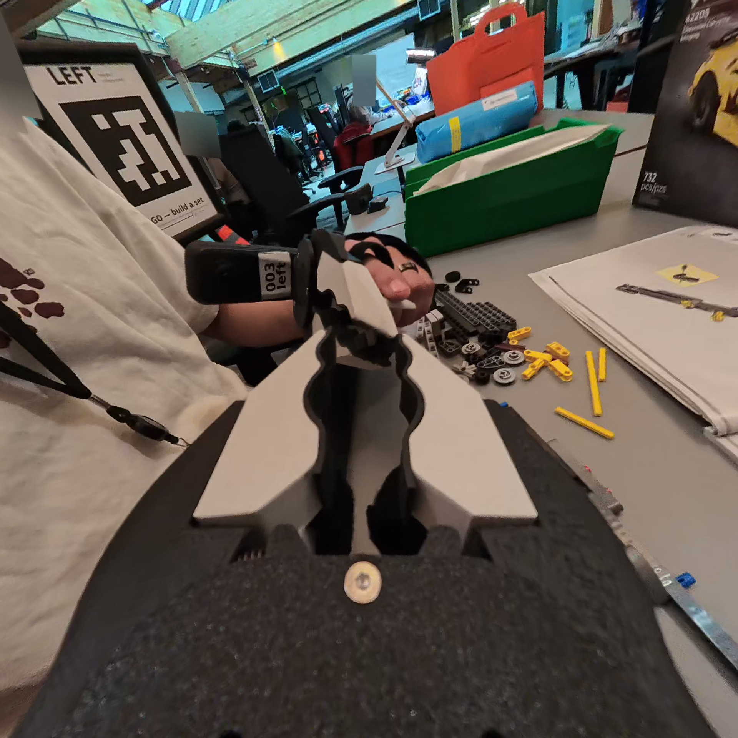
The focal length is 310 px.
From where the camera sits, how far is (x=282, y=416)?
3.46 inches

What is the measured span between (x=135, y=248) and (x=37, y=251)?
0.105 metres

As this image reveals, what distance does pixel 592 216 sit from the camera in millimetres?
459

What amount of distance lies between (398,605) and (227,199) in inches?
133.65

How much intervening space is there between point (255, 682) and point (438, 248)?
544mm

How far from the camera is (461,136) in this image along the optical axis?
101.8cm

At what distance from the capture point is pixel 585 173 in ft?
1.382

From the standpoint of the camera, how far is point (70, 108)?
0.481m

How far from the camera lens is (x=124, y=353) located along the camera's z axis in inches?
11.29

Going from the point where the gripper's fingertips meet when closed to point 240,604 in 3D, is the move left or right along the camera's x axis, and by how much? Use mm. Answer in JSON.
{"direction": "left", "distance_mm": 19}

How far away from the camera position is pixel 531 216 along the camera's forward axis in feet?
1.531

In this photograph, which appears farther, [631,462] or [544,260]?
[544,260]

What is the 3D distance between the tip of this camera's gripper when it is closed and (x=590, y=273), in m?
0.344

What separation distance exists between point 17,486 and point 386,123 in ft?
11.115

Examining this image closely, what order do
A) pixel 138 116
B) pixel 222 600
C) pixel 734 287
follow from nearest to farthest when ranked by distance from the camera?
pixel 222 600 → pixel 734 287 → pixel 138 116

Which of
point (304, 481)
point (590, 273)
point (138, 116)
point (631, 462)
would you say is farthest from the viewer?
point (138, 116)

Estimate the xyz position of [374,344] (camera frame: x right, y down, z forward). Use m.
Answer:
(0.003, -0.013, 0.168)

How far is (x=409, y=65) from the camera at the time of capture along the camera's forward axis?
4.212 meters

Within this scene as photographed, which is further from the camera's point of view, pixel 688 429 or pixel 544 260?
pixel 544 260

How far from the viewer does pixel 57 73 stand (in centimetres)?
46.7

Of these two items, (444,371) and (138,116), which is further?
(138,116)

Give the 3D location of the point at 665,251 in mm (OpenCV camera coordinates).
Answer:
(332, -132, 346)

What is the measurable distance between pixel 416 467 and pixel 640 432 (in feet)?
0.744

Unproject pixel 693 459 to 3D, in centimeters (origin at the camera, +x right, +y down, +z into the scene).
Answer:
(20.1, 5.6, 19.2)

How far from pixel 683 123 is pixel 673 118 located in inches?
0.53

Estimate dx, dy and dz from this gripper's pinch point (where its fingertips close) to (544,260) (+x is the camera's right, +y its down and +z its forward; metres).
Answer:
(0.234, -0.129, 0.259)

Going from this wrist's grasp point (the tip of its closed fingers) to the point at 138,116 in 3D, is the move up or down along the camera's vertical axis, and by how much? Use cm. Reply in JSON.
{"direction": "up", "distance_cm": 44.5}
